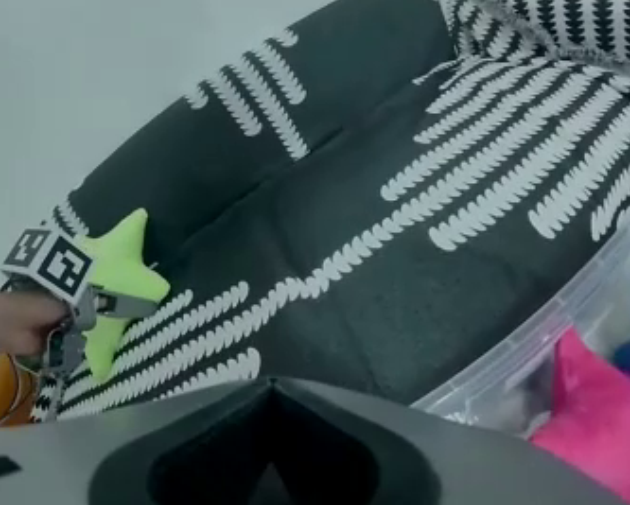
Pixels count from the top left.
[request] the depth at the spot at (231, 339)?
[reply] roughly 41 centimeters
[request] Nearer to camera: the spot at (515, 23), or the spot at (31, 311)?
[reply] the spot at (31, 311)
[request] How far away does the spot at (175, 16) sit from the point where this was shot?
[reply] roughly 51 centimeters
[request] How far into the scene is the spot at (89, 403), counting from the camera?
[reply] roughly 45 centimeters
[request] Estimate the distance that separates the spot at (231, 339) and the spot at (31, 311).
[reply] roughly 27 centimeters
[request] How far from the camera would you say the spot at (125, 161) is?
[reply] roughly 60 centimeters
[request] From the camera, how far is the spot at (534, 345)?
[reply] roughly 36 centimeters
